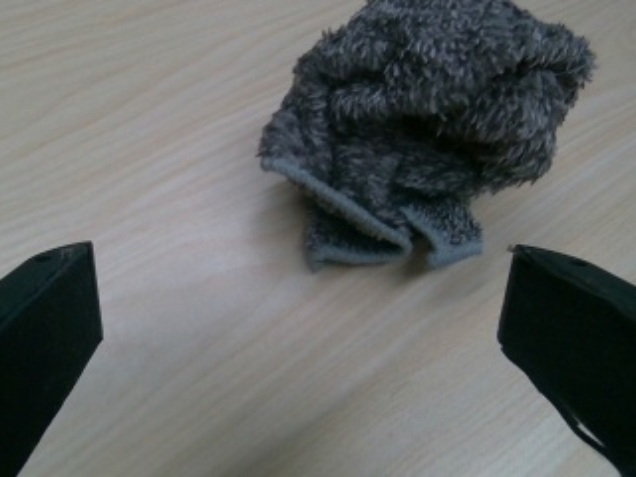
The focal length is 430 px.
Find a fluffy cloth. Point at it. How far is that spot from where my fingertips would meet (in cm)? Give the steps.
Where the fingertips would meet: at (297, 267), depth ≈ 11.4 cm
Fluffy cloth: at (432, 96), depth ≈ 12.9 cm
Ahead = object depth - fingertip depth = 12.9 - 11.4 = 1.5 cm
Right of the fingertips ≈ 4.2 cm
Down from the fingertips ≈ -5.0 cm
Total distance = √(ahead² + right² + down²) = √(1.5² + 4.2² + (-5.0)²) = 6.7 cm
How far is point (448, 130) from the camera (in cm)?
13.7
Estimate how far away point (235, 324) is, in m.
0.156
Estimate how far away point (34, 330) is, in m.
0.071
